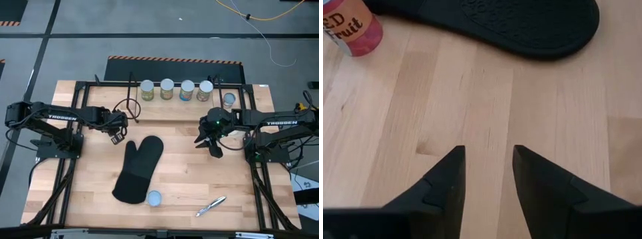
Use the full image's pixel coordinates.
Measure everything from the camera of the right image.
Give the vertical distance between the gripper's pointing direction and the red-labelled fruit can @ (x=336, y=15) in the hand-mounted camera view. I need it in cm. Round it. Looking through the wrist camera, the vertical separation between the gripper's forward line and the red-labelled fruit can @ (x=336, y=15) is 7 centimetres up.
In order to align with the red-labelled fruit can @ (x=336, y=15), should the arm translate left or right? Relative to the gripper, the red-labelled fruit can @ (x=336, y=15) is on the left.
How far must the jaws travel forward to reach the level of the red-labelled fruit can @ (x=336, y=15)? I need it in cm. Round it. The fingertips would come level with the red-labelled fruit can @ (x=336, y=15) after a forward move of 20 centimetres.
